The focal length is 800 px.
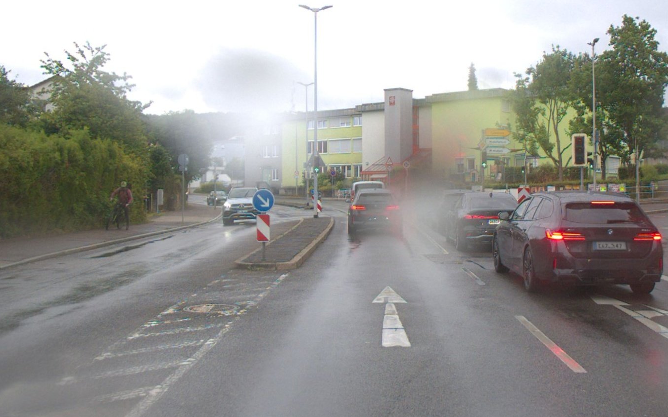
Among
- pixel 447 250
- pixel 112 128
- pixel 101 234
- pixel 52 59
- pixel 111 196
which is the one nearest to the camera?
pixel 447 250

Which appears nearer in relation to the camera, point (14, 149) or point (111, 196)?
point (14, 149)

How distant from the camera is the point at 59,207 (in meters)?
27.2

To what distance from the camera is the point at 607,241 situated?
11.0 meters

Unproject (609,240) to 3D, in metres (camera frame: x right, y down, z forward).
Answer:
(3.89, 0.43, 11.07)

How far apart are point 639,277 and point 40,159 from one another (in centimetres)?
1930

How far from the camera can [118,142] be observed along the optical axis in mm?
39870

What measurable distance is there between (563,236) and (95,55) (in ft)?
171

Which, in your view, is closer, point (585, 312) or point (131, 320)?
point (131, 320)

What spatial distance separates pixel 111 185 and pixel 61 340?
2566cm

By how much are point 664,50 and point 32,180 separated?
2150 inches

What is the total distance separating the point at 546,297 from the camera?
11.1 metres

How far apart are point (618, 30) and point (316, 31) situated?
1407 inches

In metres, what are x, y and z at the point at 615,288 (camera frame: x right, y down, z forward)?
(3.96, 1.07, 11.02)

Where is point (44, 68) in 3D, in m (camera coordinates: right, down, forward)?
(-20.23, -9.37, 57.18)

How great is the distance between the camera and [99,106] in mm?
40508

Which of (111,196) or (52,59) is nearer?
(111,196)

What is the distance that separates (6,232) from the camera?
23.4 metres

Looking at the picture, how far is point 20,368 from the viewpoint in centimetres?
701

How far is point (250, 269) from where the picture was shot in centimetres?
1534

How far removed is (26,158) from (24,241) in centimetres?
232

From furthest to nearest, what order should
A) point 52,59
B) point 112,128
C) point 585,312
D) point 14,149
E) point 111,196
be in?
point 52,59
point 112,128
point 111,196
point 14,149
point 585,312

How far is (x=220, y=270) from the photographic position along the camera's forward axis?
15.2m
